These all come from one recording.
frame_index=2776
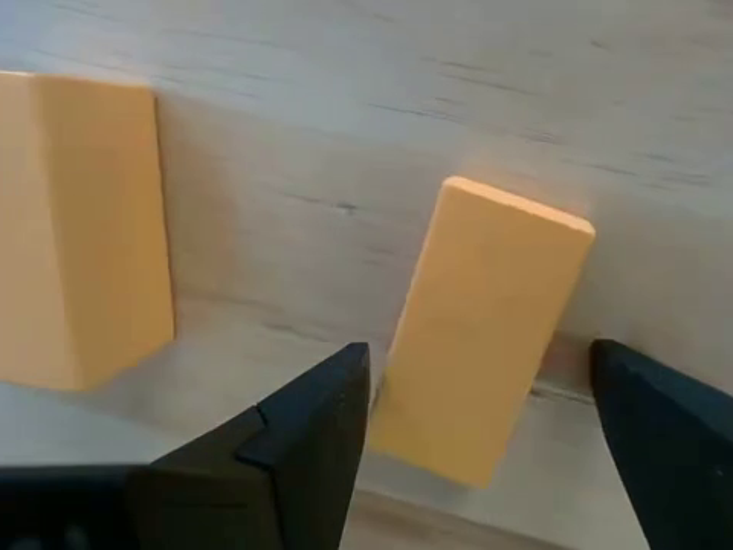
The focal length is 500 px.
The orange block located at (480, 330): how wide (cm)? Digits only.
2.9
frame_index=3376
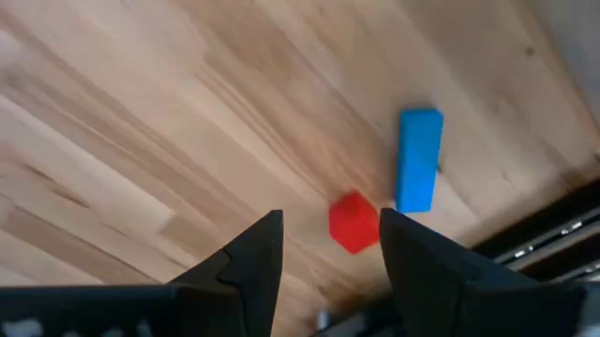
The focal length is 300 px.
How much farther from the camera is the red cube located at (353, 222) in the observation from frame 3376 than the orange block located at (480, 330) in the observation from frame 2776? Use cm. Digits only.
12.4
